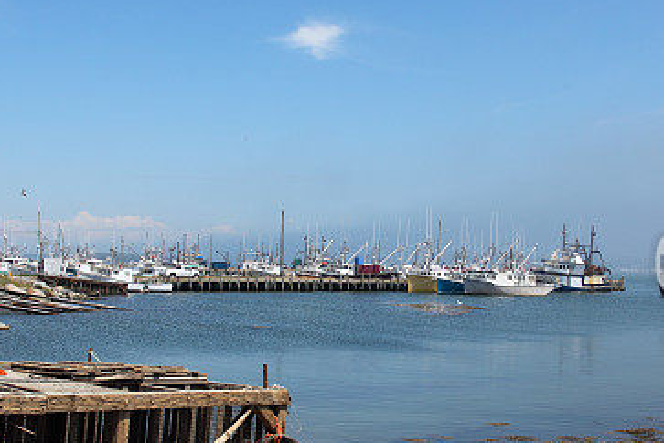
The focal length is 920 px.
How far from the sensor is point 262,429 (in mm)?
13703

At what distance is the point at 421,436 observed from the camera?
26651 mm

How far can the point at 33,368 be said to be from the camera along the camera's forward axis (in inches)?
591

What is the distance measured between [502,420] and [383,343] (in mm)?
29208

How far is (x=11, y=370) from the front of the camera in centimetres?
1497

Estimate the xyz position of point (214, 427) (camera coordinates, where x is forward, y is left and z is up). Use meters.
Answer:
(13.21, 1.71, -3.01)

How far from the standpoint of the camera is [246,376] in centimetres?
4080

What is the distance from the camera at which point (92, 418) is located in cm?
1217

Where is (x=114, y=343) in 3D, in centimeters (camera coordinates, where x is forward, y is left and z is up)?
(5536, 1323, -744)

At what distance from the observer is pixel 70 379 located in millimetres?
13991

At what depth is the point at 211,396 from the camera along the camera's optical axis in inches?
502

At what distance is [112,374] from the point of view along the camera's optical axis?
1402cm

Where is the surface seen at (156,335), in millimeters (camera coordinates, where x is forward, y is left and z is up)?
(61453, 11840, -7766)
